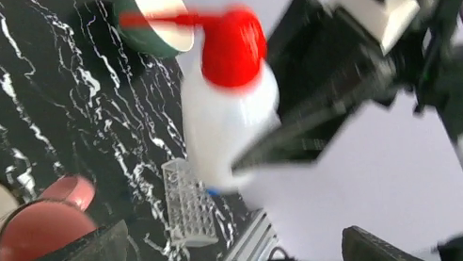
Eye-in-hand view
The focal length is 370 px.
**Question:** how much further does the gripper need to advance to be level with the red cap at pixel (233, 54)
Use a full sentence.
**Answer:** Moving straight along its axis, the tool tip reaches the level of the red cap at pixel (233, 54) after 82 millimetres.

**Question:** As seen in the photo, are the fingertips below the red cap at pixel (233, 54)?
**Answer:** Yes.

